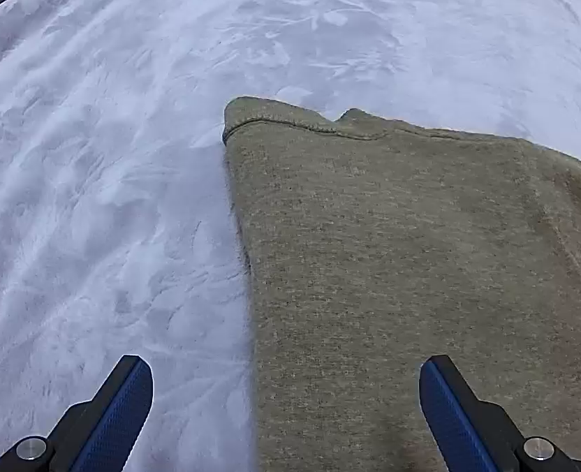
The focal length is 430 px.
Give the depth of the lavender bed at (211, 63) relative to the camera. ~30.1 centimeters
Give the depth of pixel (294, 373) relative to the camera. ~15.1 centimeters
Give the depth of pixel (392, 21) relative to the camera. ~33.3 centimeters
Give the depth of pixel (253, 255) relative to the camera. ~18.4 centimeters
Give the depth of pixel (357, 28) relative to the camera. ~32.5 centimeters
Give the depth of pixel (261, 149) relative to the camera. ~21.5 centimeters
Between pixel (380, 455) and pixel (157, 179), which is nearer the lens? pixel (380, 455)
